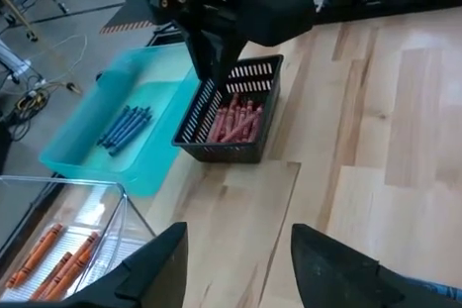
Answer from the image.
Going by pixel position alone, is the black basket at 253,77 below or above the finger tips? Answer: above
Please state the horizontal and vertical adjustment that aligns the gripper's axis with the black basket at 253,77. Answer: 4.8 cm right; 3.8 cm up
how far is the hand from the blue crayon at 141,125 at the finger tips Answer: 44.0 cm
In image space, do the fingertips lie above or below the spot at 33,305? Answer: above
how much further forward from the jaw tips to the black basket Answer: 37.7 cm
